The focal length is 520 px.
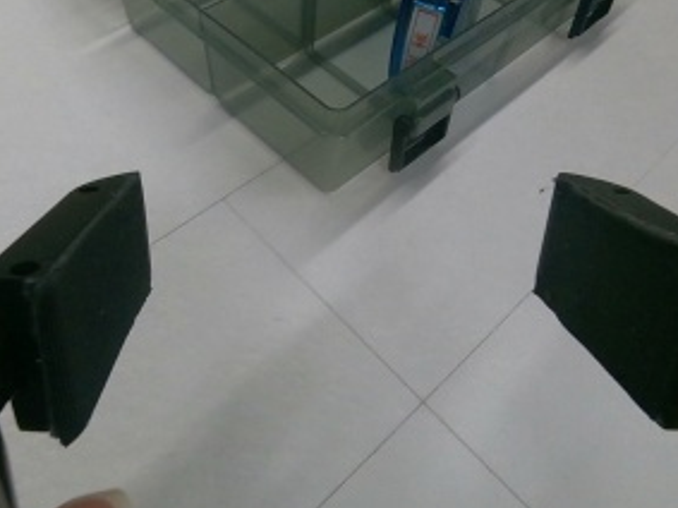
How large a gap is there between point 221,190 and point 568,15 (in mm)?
179

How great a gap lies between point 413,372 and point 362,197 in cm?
6.4

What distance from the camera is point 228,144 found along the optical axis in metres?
0.192

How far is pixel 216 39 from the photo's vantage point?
167 millimetres

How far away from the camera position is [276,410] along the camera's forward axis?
14.3 centimetres

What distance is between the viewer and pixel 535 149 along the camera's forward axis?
0.664ft

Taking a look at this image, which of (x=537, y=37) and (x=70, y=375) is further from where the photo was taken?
(x=537, y=37)

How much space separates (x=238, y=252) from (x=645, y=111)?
6.97 inches

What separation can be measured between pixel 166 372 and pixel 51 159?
0.310 feet

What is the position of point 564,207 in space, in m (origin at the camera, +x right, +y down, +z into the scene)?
(0.042, -0.009, 0.099)

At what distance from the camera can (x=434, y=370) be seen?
0.153 metres

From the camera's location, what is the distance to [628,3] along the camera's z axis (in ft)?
0.849

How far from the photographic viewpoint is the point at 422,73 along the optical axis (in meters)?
0.166

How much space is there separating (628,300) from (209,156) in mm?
146

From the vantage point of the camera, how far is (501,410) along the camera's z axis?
0.149 metres

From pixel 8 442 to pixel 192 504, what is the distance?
52mm

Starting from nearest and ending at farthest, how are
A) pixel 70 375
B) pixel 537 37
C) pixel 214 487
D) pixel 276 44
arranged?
1. pixel 70 375
2. pixel 214 487
3. pixel 276 44
4. pixel 537 37

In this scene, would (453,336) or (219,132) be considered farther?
(219,132)

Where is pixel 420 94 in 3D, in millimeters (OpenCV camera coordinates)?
(26, -51, 166)

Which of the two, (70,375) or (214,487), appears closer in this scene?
(70,375)

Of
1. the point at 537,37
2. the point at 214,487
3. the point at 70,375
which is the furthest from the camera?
the point at 537,37

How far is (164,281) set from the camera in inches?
6.31

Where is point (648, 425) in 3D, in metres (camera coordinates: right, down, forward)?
(0.087, 0.049, 0.152)
